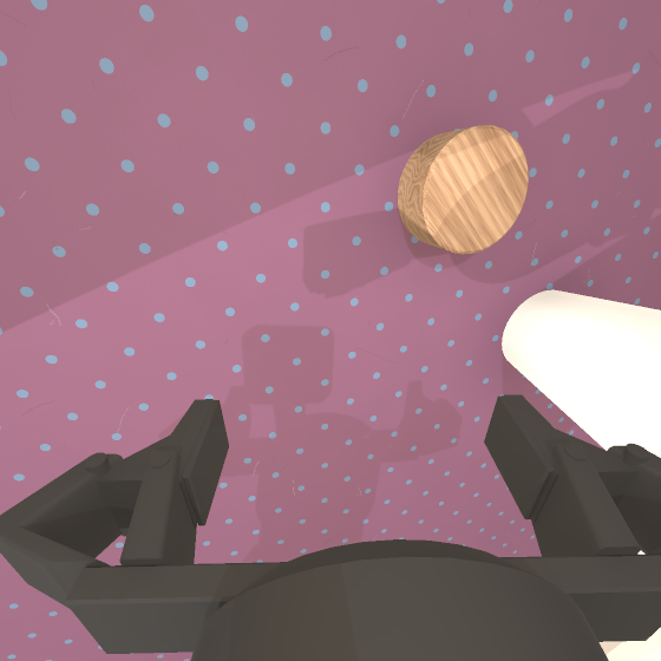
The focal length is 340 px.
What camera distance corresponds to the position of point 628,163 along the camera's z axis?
183 mm

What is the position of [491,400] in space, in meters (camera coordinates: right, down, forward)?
(0.108, 0.047, 0.230)

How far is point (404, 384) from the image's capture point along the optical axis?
20.5cm

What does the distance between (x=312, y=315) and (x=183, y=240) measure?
67 mm

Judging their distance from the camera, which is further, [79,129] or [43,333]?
[43,333]

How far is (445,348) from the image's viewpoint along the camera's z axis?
7.95 inches

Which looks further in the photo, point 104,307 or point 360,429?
point 360,429

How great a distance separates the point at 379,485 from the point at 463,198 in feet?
0.615

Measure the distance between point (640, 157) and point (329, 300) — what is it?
18.4 cm

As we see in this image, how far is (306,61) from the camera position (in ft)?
0.425

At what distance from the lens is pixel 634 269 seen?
0.215 m

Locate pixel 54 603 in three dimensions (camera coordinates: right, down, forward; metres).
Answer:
(-0.164, 0.162, 0.203)

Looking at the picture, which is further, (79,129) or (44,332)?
(44,332)

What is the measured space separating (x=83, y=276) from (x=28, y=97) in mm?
61

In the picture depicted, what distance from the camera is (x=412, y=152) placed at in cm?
15.3

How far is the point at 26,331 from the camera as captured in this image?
5.57 inches

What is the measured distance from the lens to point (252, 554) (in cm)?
23.0
